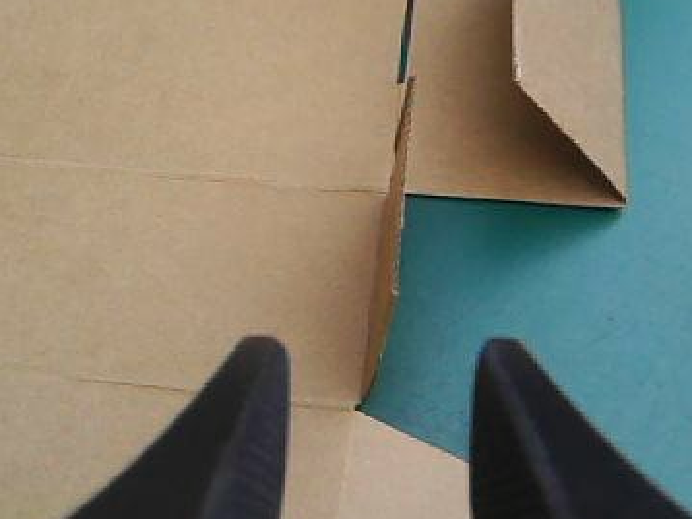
Could you estimate how far the flat brown cardboard box sheet near <138, 43> is from the camera?
Options: 46.8 cm | 22.5 cm
=> 46.8 cm
Which object has the greater depth, the surface at <183, 494> or the surface at <561, 281>?
Options: the surface at <183, 494> | the surface at <561, 281>
=> the surface at <561, 281>
The surface at <648, 59> vs the surface at <539, 492>: how much deeper into the scene is the first?
Options: 93.0 cm | 148.8 cm | 36.4 cm | 58.2 cm
=> 36.4 cm
Quick sanity check: the surface at <64, 82> more than 30 cm out from the camera?
Options: Yes | No
=> Yes
Does the gap between the lens and the surface at <549, 217> exceed 70 cm?
Options: Yes | No
=> No
dist the surface at <549, 217> to the flat brown cardboard box sheet near <138, 43>?
Options: 4.6 cm | 2.1 cm | 21.8 cm | 10.0 cm
=> 21.8 cm
